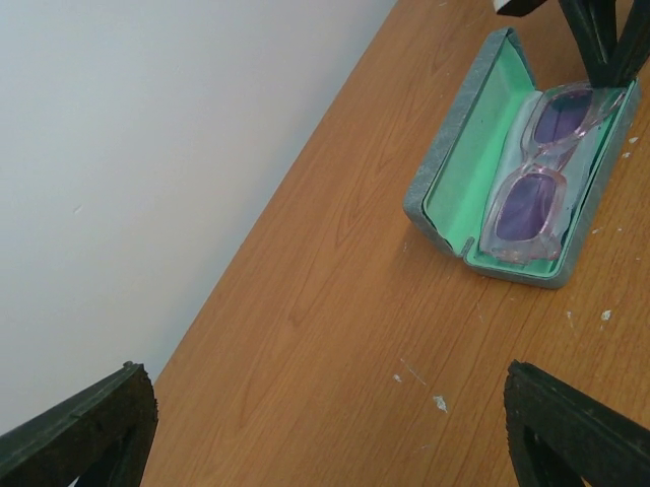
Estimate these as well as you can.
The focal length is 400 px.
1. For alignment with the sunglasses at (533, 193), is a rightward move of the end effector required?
Yep
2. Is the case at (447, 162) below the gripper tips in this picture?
Nope.
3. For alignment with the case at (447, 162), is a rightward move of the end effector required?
Yep
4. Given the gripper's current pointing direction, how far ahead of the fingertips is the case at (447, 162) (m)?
Something like 0.188 m.
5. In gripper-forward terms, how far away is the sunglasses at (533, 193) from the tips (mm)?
Roughly 178 mm.
